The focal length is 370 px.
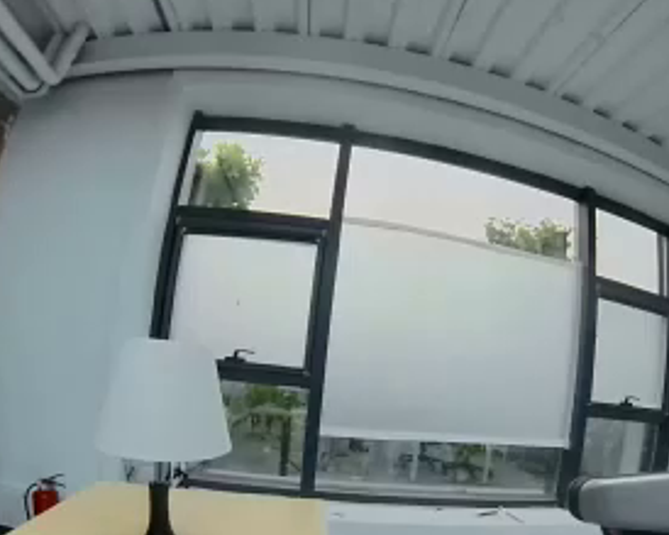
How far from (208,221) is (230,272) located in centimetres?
31.7

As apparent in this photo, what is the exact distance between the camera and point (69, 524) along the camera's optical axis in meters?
0.524

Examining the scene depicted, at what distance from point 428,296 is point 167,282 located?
1.489 metres

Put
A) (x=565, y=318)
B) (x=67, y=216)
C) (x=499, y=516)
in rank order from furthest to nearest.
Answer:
1. (x=565, y=318)
2. (x=67, y=216)
3. (x=499, y=516)

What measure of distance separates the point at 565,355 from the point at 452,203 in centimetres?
122.4

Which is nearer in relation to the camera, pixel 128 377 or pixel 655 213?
pixel 128 377

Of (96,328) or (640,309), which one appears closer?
(96,328)

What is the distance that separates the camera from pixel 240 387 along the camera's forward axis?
6.465 feet

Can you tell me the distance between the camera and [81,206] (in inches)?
73.87

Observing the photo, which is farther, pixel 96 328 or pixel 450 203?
pixel 450 203

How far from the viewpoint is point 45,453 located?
147.4 cm

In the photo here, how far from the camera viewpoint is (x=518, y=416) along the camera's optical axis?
1.962m

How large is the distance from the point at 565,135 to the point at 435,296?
133.4 cm

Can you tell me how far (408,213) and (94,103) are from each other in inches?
78.55

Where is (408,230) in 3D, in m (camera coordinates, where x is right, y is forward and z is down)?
(0.441, 2.254, -0.229)

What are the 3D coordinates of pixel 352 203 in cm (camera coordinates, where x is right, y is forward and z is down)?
(10.6, 228.0, -38.1)

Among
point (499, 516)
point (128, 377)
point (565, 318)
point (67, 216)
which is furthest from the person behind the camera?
point (565, 318)

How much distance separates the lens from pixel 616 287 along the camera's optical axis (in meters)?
2.216

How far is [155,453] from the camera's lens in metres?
0.426

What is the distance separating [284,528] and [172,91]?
2.302 m

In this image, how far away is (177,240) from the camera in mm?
2113

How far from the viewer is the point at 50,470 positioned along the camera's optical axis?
1447mm

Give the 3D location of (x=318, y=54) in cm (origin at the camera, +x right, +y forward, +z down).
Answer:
(-9.8, 205.0, -117.8)
